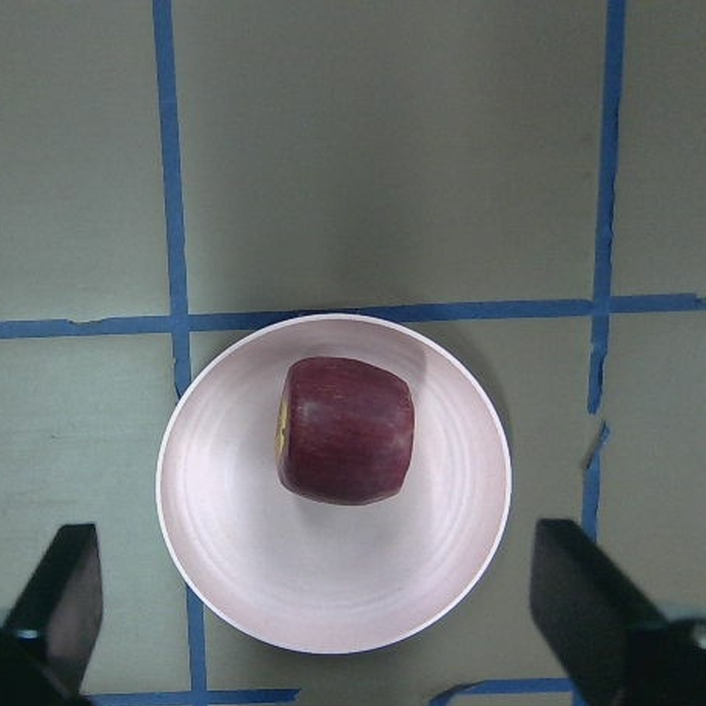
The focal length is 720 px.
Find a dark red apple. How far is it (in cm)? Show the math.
Pixel: (347, 409)
Opposite edges: (339, 503), (351, 359)
Apparent size = √((351 - 339)² + (503 - 359)²) = 144 px
True size ≈ 7.2 cm
Depth = focal length × true size / apparent size = 720 × 7.2 / 144 = 36.0 cm
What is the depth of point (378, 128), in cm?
39.4
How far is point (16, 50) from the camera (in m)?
0.386
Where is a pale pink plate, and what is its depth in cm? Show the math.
Pixel: (309, 577)
Opposite edges: (158, 484), (509, 484)
Apparent size = 509 - 158 = 351 px
True size ≈ 19.6 cm
Depth = focal length × true size / apparent size = 720 × 19.6 / 351 = 40.2 cm
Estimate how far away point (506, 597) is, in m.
0.445
